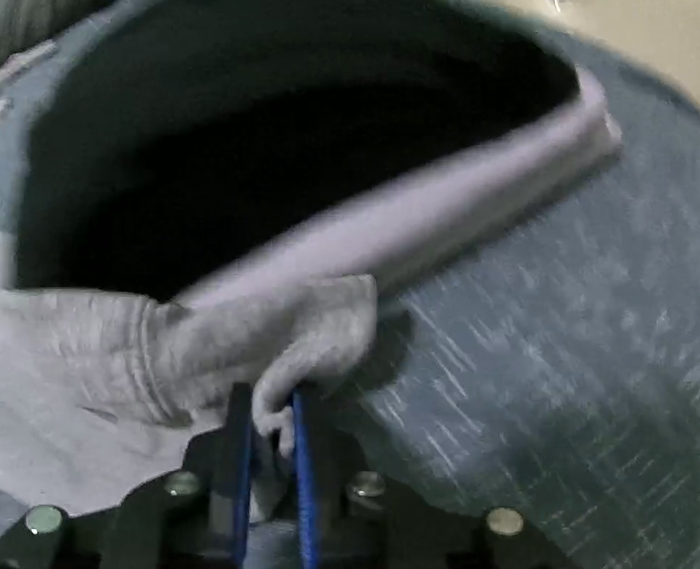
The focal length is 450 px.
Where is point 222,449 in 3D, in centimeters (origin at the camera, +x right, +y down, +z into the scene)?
(-2.6, 3.5, 8.7)

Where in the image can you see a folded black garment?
(273, 128)

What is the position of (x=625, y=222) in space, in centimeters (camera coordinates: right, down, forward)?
(11.6, -2.5, 15.9)

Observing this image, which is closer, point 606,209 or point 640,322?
point 640,322

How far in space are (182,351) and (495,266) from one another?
11.4 centimetres

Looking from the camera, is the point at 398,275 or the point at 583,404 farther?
the point at 398,275

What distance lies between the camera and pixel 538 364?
0.450ft

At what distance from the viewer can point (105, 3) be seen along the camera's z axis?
660 mm

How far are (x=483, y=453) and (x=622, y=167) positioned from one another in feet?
0.476

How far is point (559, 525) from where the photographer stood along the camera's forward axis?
0.347 ft

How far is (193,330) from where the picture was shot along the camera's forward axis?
0.126m

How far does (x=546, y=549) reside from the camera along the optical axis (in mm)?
61

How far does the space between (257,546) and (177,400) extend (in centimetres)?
5.3

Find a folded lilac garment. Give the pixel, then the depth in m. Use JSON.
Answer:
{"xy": [454, 222], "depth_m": 0.149}

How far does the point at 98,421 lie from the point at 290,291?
0.090m

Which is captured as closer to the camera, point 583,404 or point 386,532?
point 386,532

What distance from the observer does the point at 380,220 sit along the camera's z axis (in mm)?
139

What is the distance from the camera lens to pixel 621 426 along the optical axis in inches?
4.67

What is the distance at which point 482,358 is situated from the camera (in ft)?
0.467
